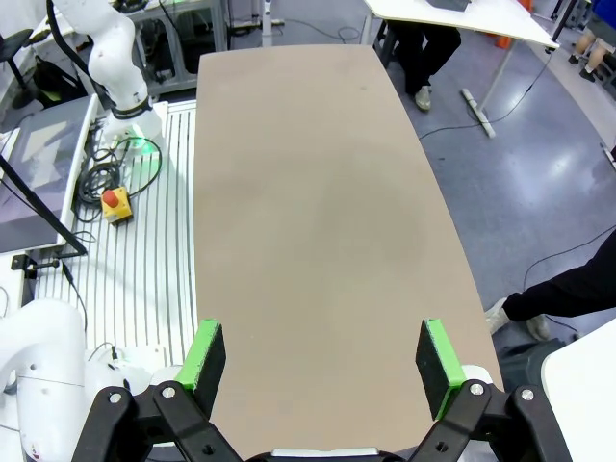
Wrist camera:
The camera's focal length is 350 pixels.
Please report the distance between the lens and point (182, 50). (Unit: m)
I'd say 1.922m.

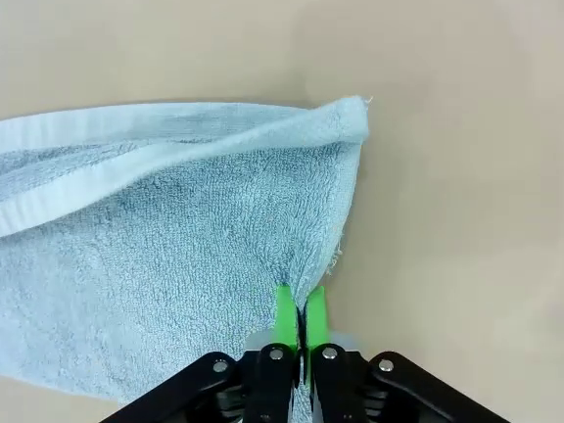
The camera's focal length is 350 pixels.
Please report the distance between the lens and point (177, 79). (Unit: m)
I'd say 0.157m.

